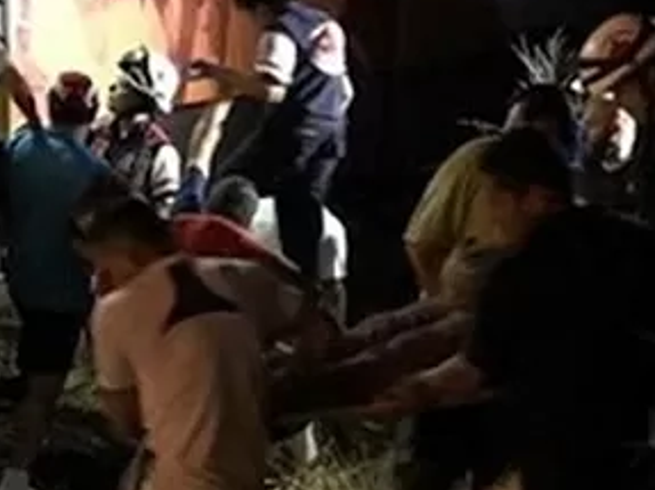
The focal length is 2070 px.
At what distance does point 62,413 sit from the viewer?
25.1 feet

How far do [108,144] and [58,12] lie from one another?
154cm

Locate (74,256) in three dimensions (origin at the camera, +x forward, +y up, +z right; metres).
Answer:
(6.50, -0.04, -0.80)

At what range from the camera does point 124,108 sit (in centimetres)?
721

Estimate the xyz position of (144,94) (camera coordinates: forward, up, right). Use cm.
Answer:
(719, 53, -64)

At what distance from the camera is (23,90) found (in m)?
7.52

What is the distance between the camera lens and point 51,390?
6579 millimetres

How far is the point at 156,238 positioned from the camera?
4.52m

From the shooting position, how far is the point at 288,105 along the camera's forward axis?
28.5 ft

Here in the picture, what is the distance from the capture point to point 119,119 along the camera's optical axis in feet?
23.7

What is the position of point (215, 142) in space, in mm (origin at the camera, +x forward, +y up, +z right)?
(10207, 508, -553)

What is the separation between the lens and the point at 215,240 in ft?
17.5

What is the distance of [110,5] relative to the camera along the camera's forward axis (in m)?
9.05
